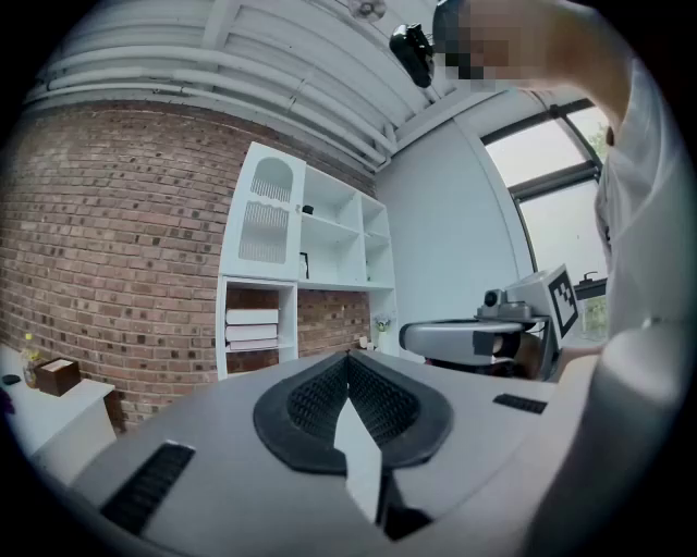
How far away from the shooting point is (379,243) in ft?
3.753

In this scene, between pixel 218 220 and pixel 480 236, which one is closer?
pixel 218 220

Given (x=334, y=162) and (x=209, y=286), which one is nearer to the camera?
(x=209, y=286)

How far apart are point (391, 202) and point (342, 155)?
0.688 meters

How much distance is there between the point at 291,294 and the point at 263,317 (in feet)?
0.618

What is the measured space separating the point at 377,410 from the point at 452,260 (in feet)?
4.192

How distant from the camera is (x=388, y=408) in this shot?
0.231 feet

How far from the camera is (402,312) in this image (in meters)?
1.384

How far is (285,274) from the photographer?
0.627m

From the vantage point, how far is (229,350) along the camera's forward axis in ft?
1.422

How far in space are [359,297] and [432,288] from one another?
0.578 metres

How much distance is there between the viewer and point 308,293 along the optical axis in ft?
3.341

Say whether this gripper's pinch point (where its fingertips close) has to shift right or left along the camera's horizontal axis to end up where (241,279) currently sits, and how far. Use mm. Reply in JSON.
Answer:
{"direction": "left", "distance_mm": 390}

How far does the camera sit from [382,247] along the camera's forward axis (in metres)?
1.178

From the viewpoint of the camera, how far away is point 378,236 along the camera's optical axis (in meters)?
1.042

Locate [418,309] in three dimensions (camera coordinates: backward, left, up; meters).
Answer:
(-1.266, -0.578, -0.282)

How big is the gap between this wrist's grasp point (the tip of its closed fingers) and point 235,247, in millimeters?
597

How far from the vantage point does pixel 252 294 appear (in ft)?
2.629

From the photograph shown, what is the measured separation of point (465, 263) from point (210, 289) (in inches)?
61.21

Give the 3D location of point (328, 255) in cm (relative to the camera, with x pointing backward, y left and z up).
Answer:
(-108.1, 13.0, 13.4)

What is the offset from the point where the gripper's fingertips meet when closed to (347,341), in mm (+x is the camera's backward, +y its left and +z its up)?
(-1039, 8, -429)

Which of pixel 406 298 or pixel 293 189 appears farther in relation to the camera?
pixel 406 298

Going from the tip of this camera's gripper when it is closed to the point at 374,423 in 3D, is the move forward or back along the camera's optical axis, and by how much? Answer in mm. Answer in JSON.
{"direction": "back", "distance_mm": 33}

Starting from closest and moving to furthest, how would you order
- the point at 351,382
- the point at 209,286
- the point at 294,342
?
the point at 351,382
the point at 294,342
the point at 209,286

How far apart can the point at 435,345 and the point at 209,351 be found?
0.946 metres

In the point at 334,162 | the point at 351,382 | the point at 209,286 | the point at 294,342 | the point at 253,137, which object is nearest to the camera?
the point at 351,382

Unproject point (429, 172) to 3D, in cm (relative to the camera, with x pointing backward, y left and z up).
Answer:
(-123.8, -72.9, 91.9)
